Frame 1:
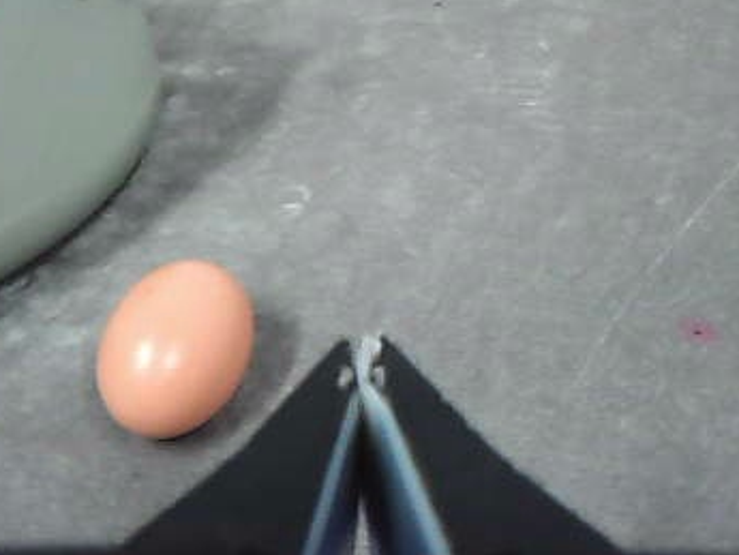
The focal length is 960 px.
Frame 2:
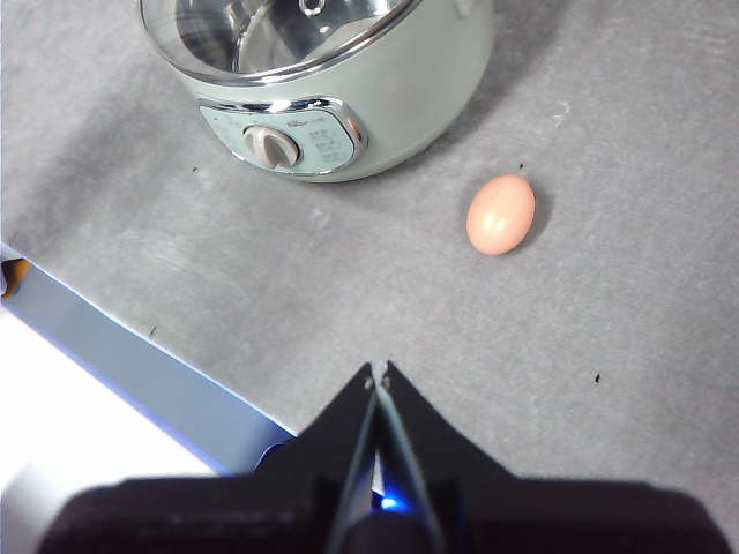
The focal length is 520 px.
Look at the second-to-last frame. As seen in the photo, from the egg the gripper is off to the right.
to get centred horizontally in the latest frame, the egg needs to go left.
